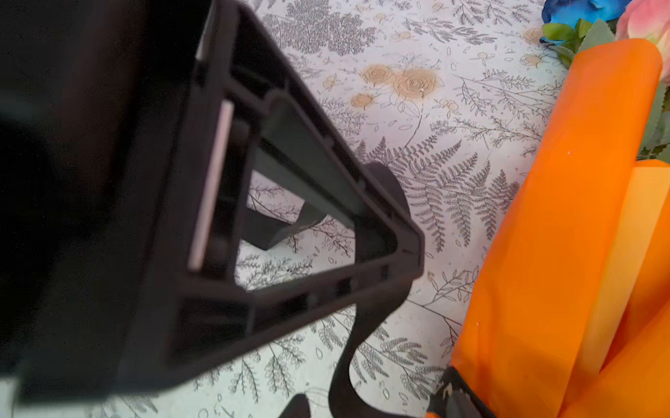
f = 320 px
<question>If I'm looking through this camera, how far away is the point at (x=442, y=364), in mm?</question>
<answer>182</answer>
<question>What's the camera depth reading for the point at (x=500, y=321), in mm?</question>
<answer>155</answer>
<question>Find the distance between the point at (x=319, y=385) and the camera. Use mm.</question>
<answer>192</answer>
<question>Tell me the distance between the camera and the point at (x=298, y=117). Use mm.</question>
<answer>75</answer>
